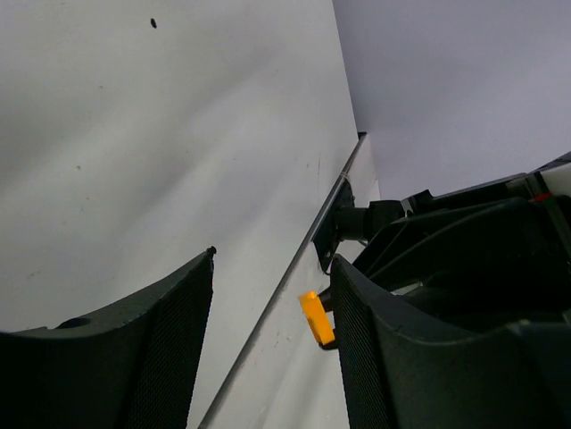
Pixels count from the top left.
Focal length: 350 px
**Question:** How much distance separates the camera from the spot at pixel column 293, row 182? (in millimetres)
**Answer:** 535

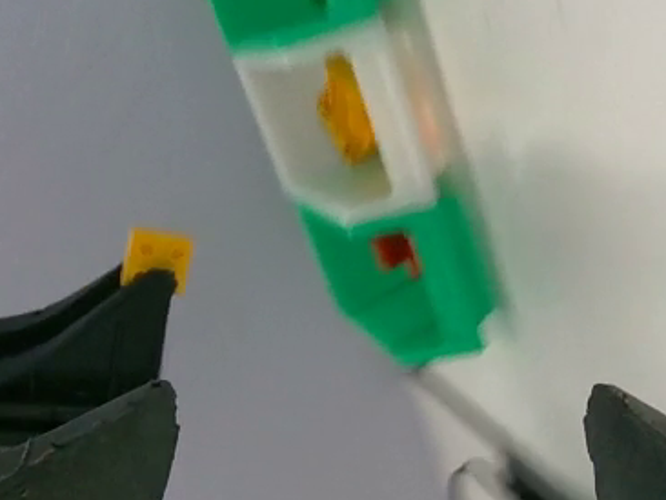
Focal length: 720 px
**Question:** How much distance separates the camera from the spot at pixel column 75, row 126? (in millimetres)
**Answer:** 657

